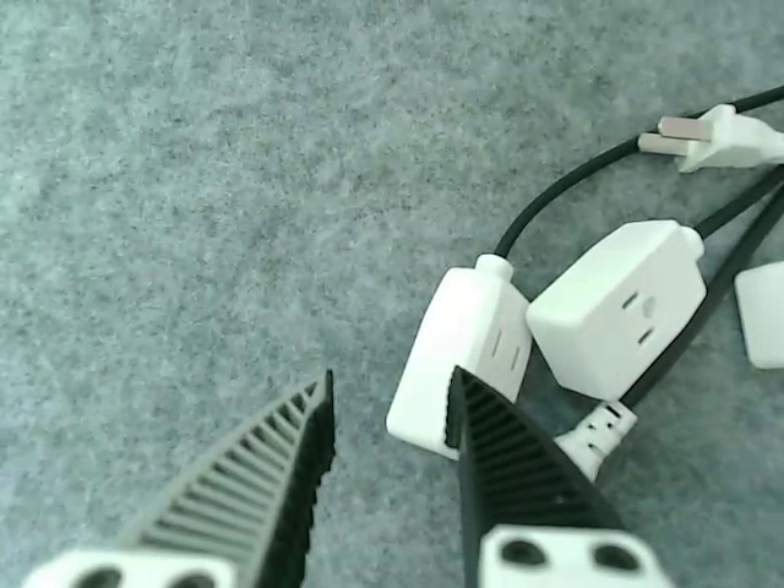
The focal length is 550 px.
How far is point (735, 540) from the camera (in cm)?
16.4
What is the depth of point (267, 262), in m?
0.18
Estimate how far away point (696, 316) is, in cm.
16.5
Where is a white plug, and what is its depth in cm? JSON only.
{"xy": [605, 319], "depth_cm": 14.4}
